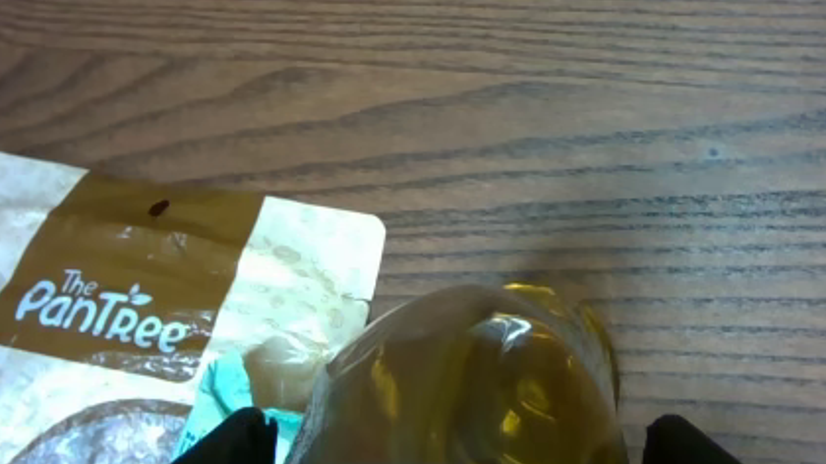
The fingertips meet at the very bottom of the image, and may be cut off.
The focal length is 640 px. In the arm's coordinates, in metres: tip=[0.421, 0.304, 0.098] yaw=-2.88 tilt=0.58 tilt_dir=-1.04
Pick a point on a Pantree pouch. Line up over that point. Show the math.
Pantree pouch: at (103, 280)
Going straight down, the gripper lands at: (537, 367)
Offset right in the image: about -0.135 m
Offset up in the image: about 0.026 m
Image right, in the arm's axes = (cos(yaw), sin(yaw)) = (cos(-2.88), sin(-2.88)) = (-0.966, -0.259)
Image up, in the arm's axes = (-sin(yaw), cos(yaw)) = (0.259, -0.966)
Move = offset right * image right + offset up * image up = -0.135 * (-0.966, -0.259) + 0.026 * (0.259, -0.966) = (0.137, 0.010) m
New position = tip + move = (0.421, 0.304) + (0.137, 0.010) = (0.558, 0.314) m
Length of the move = sqrt(0.137^2 + 0.010^2) = 0.137 m
Already lined up (within 0.02 m)? 0.137 >= 0.02, so no
